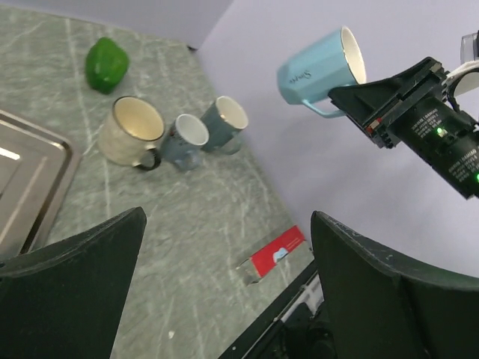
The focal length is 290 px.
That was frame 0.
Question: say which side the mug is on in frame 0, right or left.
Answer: Right.

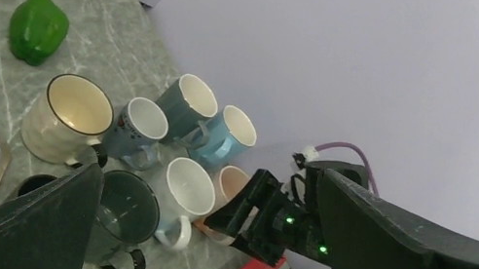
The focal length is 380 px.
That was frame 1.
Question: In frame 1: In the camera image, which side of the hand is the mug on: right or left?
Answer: Left.

